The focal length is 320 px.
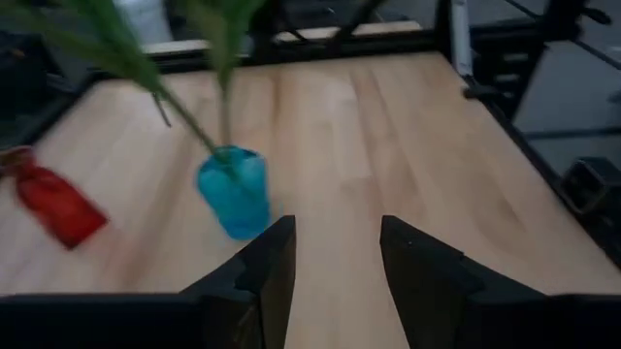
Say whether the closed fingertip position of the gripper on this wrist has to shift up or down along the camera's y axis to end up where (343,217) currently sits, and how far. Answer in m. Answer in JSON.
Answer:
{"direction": "down", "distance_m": 0.026}

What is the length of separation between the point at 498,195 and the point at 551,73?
8.273ft

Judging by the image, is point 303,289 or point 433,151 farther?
point 433,151

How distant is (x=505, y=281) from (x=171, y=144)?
1.602 ft

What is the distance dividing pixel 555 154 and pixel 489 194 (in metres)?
1.606

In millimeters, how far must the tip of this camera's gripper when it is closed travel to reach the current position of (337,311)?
198

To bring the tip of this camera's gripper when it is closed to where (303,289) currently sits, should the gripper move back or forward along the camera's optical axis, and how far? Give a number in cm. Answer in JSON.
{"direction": "forward", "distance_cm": 18.7}

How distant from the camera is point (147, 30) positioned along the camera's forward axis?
81.97 inches

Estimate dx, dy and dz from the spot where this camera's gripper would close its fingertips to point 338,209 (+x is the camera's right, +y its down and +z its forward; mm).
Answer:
(19, 19, 253)

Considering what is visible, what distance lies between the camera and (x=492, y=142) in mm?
426

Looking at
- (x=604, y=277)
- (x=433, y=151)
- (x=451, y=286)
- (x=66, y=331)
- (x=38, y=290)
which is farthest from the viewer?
(x=433, y=151)

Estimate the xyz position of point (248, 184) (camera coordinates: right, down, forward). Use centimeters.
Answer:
(-6.1, 0.7, 30.2)

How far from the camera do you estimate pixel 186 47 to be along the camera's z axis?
2.381ft

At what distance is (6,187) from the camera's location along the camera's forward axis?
43.2 centimetres

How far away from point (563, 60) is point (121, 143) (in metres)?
3.006

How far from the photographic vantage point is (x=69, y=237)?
344 millimetres

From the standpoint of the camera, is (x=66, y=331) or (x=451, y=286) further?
(x=451, y=286)

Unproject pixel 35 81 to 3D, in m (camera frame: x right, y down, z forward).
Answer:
(-1.625, -0.559, 1.821)

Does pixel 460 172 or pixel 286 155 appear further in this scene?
pixel 286 155

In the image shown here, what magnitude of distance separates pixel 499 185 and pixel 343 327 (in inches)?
9.78

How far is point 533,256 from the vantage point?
0.990 feet

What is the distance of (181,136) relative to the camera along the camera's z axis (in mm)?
490

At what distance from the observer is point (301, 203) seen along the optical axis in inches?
14.71

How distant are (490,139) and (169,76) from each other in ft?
1.987

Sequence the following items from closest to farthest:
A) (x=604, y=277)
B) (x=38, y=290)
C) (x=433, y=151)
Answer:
(x=604, y=277) → (x=38, y=290) → (x=433, y=151)

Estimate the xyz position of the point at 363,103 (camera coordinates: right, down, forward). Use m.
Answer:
(0.084, -0.122, 0.519)

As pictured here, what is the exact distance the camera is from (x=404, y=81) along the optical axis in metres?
0.559
